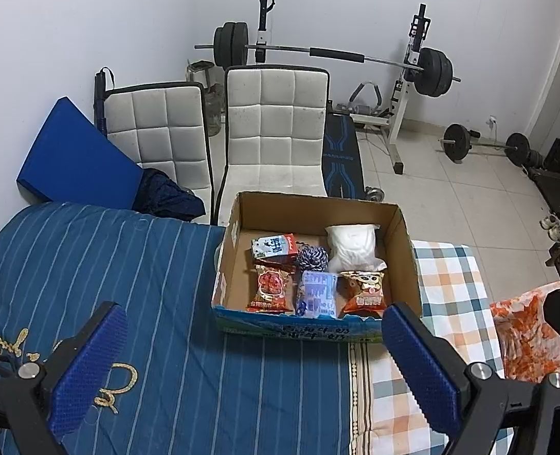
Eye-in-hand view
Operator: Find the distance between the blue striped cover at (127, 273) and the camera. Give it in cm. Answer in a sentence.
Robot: The blue striped cover at (127, 273) has a depth from the camera of 57.3 cm.
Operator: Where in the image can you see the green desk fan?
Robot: This photo doesn't show any green desk fan.
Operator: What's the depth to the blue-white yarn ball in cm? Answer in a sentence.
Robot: The distance between the lens and the blue-white yarn ball is 58.1 cm.
